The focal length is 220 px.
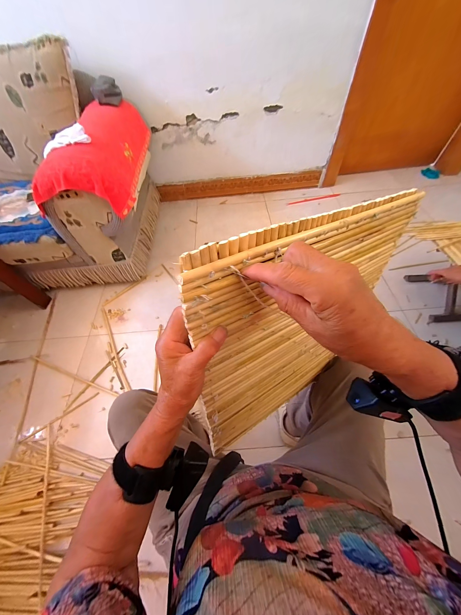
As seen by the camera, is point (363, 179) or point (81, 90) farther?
point (363, 179)

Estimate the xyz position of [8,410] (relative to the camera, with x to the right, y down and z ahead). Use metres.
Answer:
(-0.874, 0.404, 0.846)

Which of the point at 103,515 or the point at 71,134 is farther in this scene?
the point at 71,134

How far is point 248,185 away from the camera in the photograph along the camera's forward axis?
1432mm

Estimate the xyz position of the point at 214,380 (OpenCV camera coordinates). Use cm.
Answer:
(-2.1, 9.4, 27.8)

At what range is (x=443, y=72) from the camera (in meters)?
1.10

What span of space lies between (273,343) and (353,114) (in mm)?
1498

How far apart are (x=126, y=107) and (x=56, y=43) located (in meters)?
0.28

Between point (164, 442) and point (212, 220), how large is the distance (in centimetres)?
136.1

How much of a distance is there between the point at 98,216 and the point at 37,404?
0.78m

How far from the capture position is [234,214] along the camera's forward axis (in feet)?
4.58

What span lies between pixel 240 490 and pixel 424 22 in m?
1.90

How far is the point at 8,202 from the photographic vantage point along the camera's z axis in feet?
3.13

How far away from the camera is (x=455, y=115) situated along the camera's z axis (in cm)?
122.1

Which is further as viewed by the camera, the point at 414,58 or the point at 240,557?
the point at 414,58

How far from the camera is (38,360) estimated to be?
37.69 inches

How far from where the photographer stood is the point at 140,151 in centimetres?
96.1

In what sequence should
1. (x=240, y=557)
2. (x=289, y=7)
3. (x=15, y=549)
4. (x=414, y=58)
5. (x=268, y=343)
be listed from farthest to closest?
1. (x=414, y=58)
2. (x=289, y=7)
3. (x=15, y=549)
4. (x=268, y=343)
5. (x=240, y=557)

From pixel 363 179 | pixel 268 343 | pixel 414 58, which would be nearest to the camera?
pixel 268 343

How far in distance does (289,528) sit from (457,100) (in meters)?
2.03

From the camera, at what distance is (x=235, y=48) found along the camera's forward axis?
0.96m

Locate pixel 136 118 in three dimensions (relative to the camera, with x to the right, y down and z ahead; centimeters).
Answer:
(-41.7, -83.3, 95.0)

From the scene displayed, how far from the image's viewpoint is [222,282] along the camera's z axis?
0.20 m
